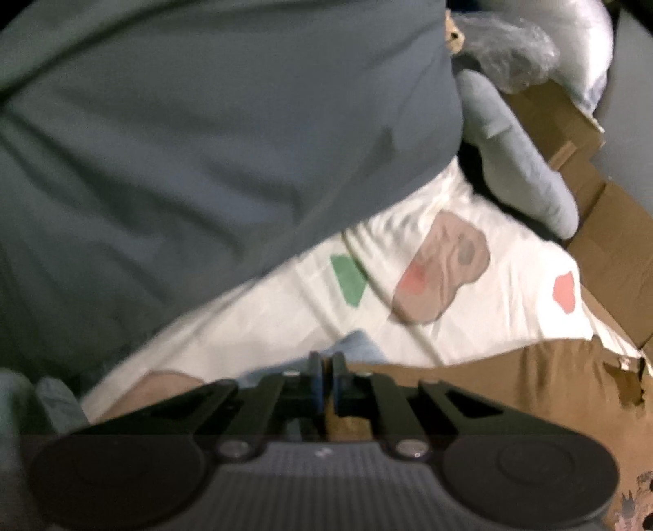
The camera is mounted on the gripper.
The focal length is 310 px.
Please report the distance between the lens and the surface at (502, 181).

It's roughly 31.5 centimeters from the lens.

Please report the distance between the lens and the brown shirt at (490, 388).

It's roughly 19.0 centimeters from the lens.

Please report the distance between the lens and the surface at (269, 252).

It's roughly 22.3 centimeters from the lens.

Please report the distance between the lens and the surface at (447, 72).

It's roughly 25.5 centimeters from the lens.

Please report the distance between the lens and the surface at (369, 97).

It's roughly 19.1 centimeters from the lens.

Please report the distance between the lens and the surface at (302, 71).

It's roughly 15.3 centimeters from the lens.

